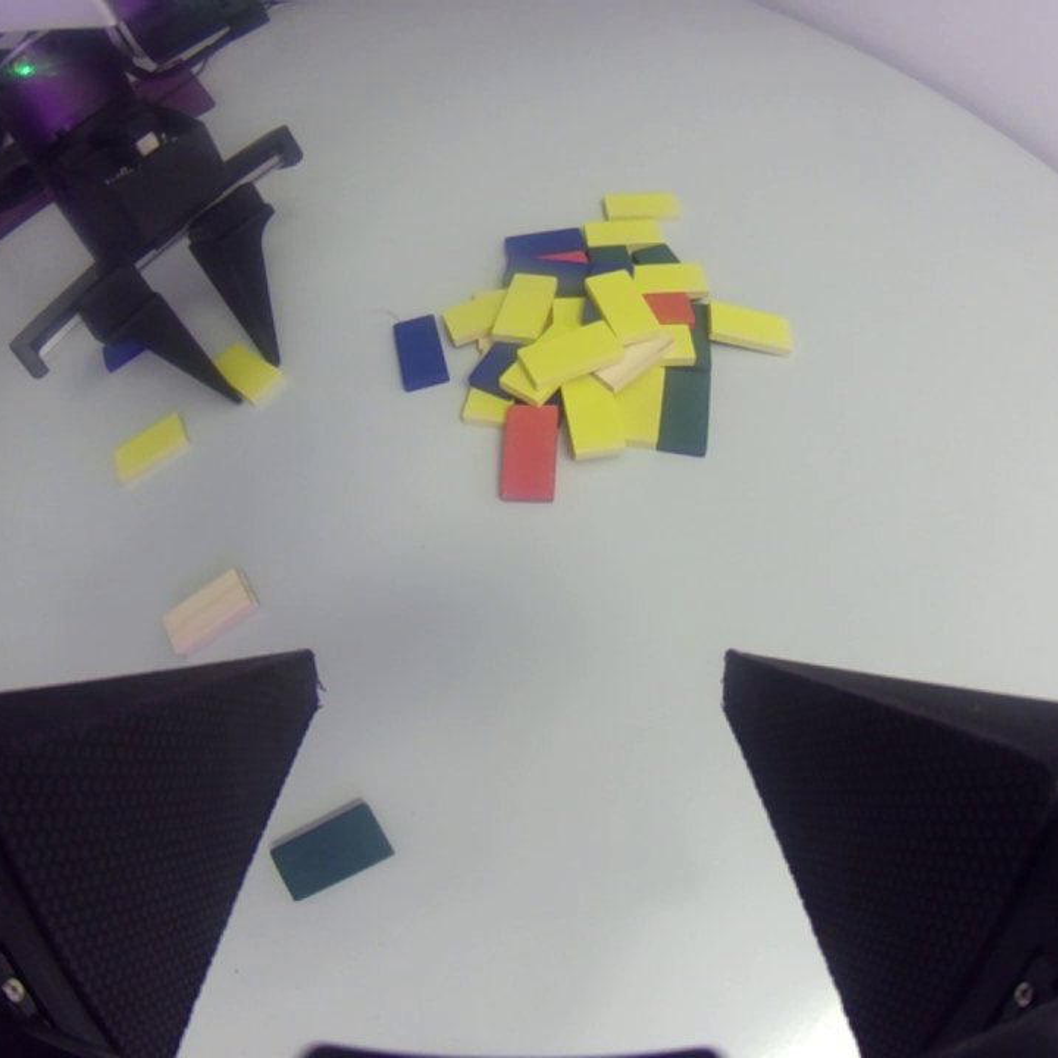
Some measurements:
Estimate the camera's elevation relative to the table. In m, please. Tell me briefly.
It's 0.239 m up.
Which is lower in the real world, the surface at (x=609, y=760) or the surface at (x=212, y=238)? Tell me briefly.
The surface at (x=609, y=760) is lower.
